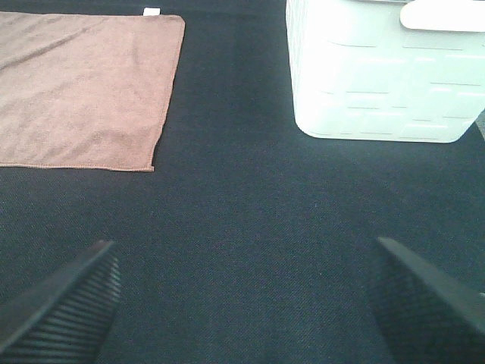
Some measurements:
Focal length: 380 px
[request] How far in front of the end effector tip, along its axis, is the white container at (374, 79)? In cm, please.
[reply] 25.7 cm
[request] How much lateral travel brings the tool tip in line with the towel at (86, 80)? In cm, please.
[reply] left by 19.2 cm
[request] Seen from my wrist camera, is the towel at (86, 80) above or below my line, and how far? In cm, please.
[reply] up by 0.4 cm
